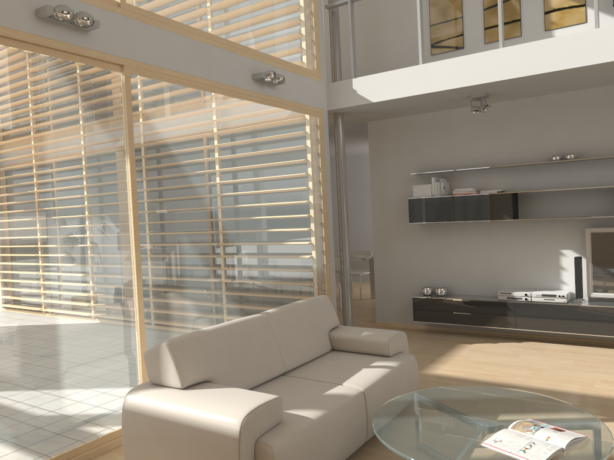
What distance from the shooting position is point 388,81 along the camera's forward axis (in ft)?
18.5

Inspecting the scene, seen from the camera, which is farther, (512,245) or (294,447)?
(512,245)

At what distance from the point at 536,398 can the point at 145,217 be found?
9.42ft

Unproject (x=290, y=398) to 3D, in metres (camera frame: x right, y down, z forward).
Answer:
(-0.10, 1.02, 3.20)

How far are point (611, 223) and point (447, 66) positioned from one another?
2.37 meters

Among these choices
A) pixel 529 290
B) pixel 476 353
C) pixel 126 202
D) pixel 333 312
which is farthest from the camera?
pixel 529 290

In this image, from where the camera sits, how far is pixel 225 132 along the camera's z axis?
463 cm

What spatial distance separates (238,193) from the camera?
15.6ft

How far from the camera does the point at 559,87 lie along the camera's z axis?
17.8ft

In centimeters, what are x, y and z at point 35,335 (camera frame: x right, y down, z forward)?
(-164, 64, 321)

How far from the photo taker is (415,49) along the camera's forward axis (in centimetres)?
660

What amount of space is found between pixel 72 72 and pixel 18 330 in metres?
1.66

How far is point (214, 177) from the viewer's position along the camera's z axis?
4505 mm

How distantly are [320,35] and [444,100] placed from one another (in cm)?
157

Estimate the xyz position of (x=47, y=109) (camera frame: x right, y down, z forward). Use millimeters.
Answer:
(-1618, -748, 3310)

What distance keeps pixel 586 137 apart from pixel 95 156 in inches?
191

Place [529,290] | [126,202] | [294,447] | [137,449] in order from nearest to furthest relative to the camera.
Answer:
[294,447] < [137,449] < [126,202] < [529,290]

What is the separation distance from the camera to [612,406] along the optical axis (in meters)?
3.92

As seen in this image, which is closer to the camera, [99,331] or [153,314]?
[99,331]

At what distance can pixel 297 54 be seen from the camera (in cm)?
560

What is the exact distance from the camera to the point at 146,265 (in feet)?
12.8

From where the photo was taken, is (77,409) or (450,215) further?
(450,215)

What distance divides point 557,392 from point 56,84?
171 inches
